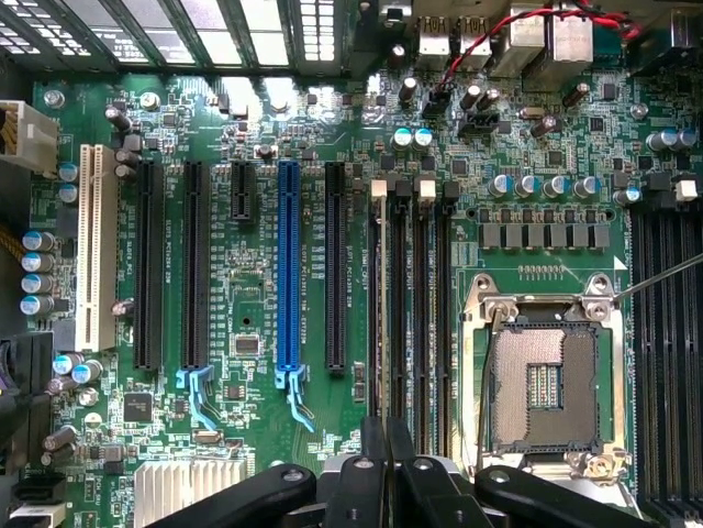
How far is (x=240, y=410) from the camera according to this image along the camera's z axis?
0.193 meters

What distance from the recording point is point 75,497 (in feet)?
0.615

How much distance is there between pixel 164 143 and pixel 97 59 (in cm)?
4.3

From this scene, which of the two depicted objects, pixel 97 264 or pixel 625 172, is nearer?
pixel 97 264

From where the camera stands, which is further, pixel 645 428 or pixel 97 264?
pixel 645 428

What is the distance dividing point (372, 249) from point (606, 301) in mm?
111

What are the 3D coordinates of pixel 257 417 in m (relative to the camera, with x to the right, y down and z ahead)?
(-0.042, 0.066, 0.193)

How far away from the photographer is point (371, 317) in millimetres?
196

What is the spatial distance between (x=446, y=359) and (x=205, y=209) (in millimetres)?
128

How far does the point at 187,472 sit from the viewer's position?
0.603ft

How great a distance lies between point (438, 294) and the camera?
7.79 inches

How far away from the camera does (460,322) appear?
198mm

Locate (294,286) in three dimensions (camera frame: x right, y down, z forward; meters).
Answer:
(-0.024, 0.008, 0.190)

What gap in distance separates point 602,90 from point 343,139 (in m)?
0.128

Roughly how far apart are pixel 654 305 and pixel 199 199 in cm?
21.6

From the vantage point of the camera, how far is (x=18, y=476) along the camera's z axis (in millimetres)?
184

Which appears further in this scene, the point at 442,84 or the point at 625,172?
the point at 625,172

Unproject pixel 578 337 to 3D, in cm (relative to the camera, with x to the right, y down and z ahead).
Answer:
(10.6, 3.2, 20.0)

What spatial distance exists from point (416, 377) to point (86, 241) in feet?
0.504

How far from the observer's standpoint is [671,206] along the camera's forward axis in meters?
0.186

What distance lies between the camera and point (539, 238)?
0.198 metres
